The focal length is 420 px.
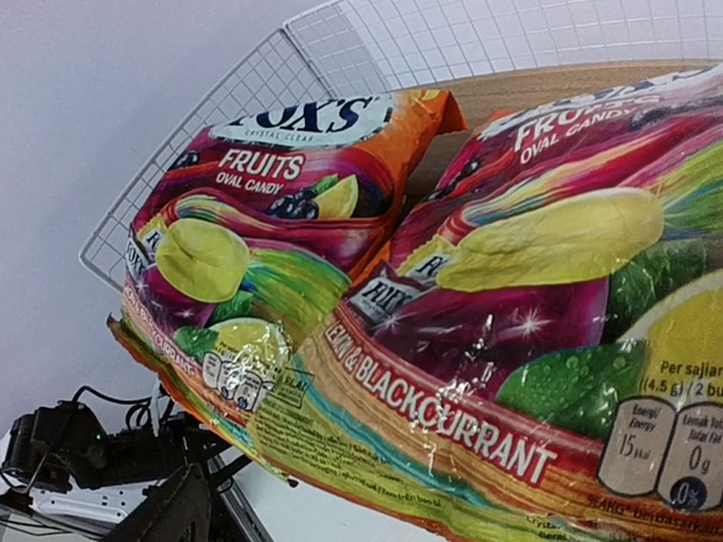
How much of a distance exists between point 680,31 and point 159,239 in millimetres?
486

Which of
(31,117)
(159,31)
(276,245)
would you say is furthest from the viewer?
(159,31)

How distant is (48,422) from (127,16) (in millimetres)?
520

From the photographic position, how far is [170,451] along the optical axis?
1.189 ft

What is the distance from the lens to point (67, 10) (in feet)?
1.29

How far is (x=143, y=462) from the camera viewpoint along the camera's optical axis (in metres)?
0.36

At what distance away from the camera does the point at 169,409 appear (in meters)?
0.39

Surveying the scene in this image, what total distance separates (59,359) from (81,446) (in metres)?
0.33

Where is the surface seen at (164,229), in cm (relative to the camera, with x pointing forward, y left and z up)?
(16.7, 8.4, 1.8)

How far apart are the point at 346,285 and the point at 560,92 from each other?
0.446 feet

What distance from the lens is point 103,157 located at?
505 mm

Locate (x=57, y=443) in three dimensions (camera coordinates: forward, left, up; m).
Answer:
(0.284, 0.267, -0.151)

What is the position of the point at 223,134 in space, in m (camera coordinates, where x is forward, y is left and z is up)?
(0.184, 0.065, 0.064)

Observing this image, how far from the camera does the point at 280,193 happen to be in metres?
0.15

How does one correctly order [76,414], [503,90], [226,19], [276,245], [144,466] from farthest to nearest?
[226,19]
[144,466]
[76,414]
[503,90]
[276,245]

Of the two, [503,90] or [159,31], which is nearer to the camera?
[503,90]

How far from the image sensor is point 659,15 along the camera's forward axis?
299mm

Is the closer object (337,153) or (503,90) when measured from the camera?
(337,153)

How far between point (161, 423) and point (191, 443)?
1.79 inches

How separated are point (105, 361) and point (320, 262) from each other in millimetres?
623

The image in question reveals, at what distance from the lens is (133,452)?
1.166ft

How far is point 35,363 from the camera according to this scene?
1.669 ft

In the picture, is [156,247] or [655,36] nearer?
[156,247]
